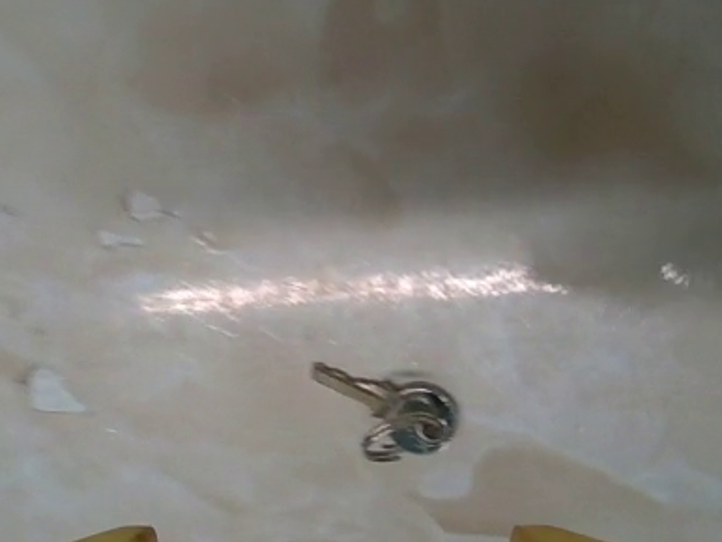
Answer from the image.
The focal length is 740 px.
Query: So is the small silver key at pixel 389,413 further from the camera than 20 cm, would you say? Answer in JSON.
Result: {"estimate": false}
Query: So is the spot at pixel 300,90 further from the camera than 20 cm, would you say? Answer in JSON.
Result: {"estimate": false}
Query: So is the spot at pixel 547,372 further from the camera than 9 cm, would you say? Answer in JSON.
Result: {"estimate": true}
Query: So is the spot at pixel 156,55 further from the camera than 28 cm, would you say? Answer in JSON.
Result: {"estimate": false}
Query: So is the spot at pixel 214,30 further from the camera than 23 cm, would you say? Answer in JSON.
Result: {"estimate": false}
